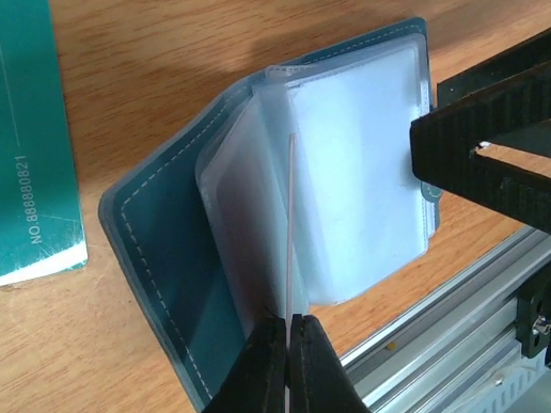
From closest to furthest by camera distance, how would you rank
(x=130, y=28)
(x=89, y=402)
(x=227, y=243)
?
(x=227, y=243), (x=130, y=28), (x=89, y=402)

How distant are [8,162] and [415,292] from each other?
0.653 feet

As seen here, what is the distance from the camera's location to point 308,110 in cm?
13.3

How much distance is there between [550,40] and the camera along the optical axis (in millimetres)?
119

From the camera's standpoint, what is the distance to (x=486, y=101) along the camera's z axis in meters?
0.09

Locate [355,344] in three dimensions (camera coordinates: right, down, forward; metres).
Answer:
(0.041, 0.071, 0.219)

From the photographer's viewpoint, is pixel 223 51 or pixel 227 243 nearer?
pixel 227 243

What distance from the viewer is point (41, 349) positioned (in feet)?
0.45

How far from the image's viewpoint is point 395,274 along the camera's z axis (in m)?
0.21

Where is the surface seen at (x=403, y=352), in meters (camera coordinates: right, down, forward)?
(0.076, 0.087, 0.249)

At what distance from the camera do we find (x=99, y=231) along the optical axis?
0.436ft

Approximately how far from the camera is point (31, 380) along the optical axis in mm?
138

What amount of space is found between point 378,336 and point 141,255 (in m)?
0.19

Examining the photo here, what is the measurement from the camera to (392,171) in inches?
6.30

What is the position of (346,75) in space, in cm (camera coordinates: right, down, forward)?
(2.3, -4.3, 13.5)

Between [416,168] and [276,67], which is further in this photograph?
[276,67]

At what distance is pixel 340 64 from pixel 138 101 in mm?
64

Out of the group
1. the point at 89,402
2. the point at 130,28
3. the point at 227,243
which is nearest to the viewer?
the point at 227,243

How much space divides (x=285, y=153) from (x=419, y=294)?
5.50 inches

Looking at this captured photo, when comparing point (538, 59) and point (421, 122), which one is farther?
point (538, 59)

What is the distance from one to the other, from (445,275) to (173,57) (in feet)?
0.63

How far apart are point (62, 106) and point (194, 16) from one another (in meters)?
0.05

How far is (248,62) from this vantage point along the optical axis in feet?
0.45
